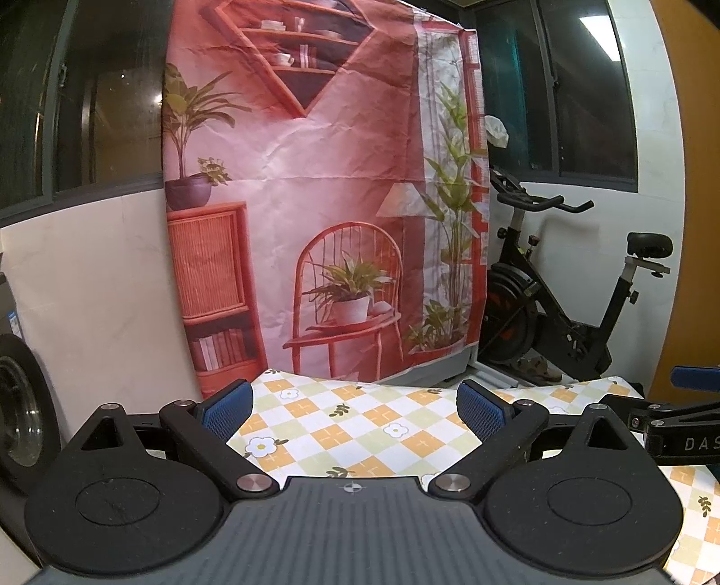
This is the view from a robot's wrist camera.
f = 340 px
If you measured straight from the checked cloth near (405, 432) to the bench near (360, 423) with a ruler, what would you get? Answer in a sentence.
The bench near (360, 423) lies at a distance from the checked cloth near (405, 432) of about 8.6 cm.
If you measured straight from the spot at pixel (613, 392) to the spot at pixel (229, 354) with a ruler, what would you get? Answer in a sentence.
The spot at pixel (229, 354) lies at a distance from the spot at pixel (613, 392) of about 100.6 cm.
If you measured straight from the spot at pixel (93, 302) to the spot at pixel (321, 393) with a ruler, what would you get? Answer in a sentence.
The spot at pixel (321, 393) lies at a distance from the spot at pixel (93, 302) of about 86.6 cm.
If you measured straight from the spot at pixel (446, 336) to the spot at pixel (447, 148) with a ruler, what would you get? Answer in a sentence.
The spot at pixel (447, 148) lies at a distance from the spot at pixel (446, 336) of about 77.7 cm.
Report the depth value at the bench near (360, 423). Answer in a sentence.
The distance from the camera to the bench near (360, 423) is 59.4 cm.
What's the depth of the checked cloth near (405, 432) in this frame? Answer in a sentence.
In this image, the depth of the checked cloth near (405, 432) is roughly 56.3 cm.
